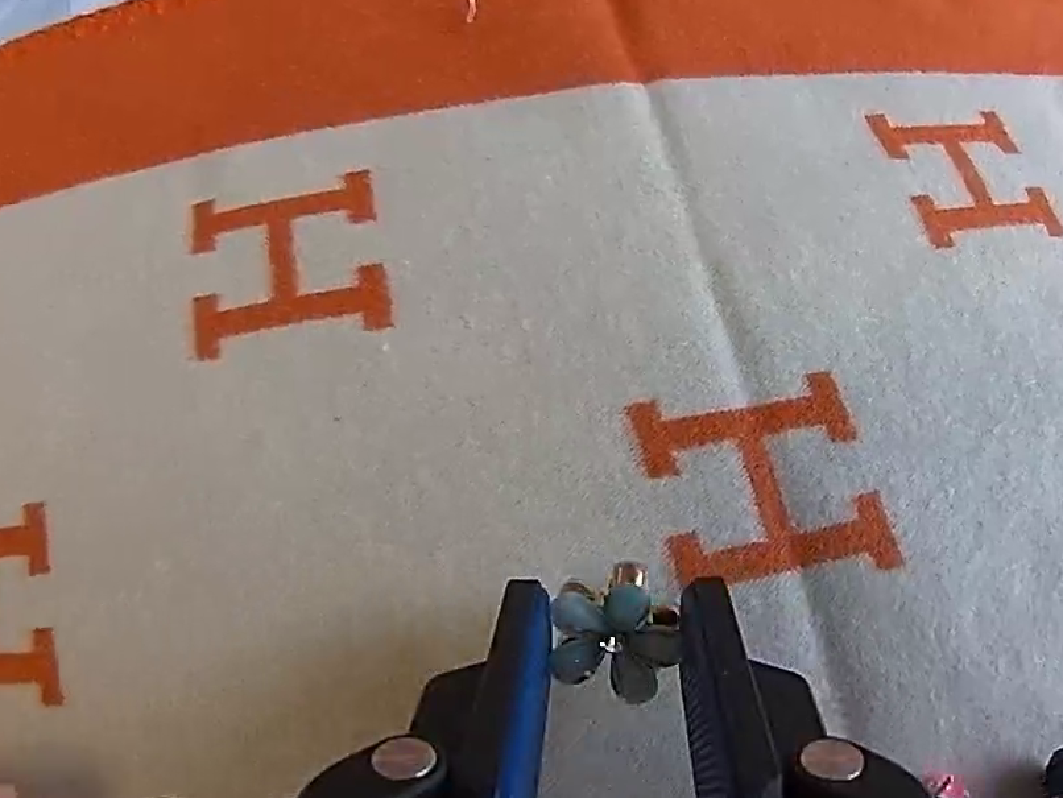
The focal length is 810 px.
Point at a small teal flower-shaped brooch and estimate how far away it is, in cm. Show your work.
Location: (623, 624)
Edge pixels: (615, 566), (615, 693)
Apparent size = 693 - 566 = 127 px
True size ≈ 2.2 cm
Distance = focal length × true size / apparent size = 810 × 2.2 / 127 = 14.0 cm
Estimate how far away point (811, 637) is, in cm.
14.8
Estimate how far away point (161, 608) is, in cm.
14.1
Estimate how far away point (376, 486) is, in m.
0.15
